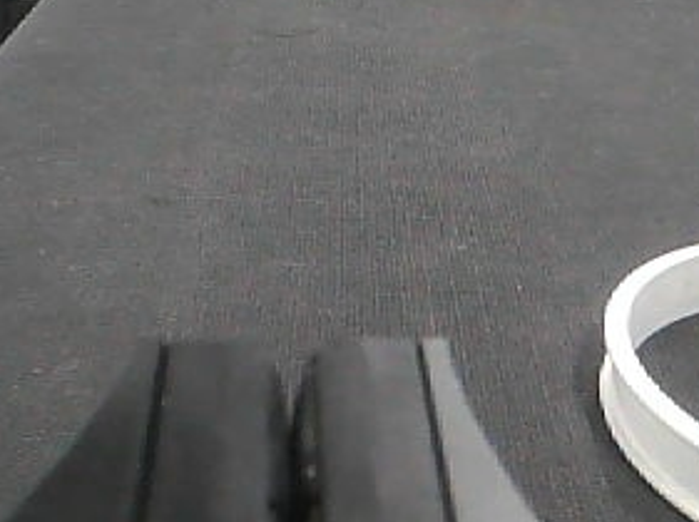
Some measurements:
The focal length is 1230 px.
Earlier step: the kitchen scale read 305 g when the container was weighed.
Operator: The spot at (x=46, y=167) is how far from the spot at (x=670, y=152)? Use millimeters. Answer in a sentence.
Robot: The Euclidean distance from the spot at (x=670, y=152) to the spot at (x=46, y=167) measures 286 millimeters.
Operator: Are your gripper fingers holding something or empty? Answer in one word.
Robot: Empty
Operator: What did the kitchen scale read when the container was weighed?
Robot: 305 g
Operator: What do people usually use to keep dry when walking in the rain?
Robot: An umbrella or raincoat
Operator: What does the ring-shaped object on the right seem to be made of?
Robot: It seems to be made of plastic.
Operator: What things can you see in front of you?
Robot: I can see a white ring, a dark grey surface and my own gripper fingers.
Operator: What's the distance between the dark grey worktop @ (x=319, y=128) and the spot at (x=570, y=147)? Use millimeters. Answer in a sentence.
Robot: The direct distance between the dark grey worktop @ (x=319, y=128) and the spot at (x=570, y=147) works out to 118 millimeters.
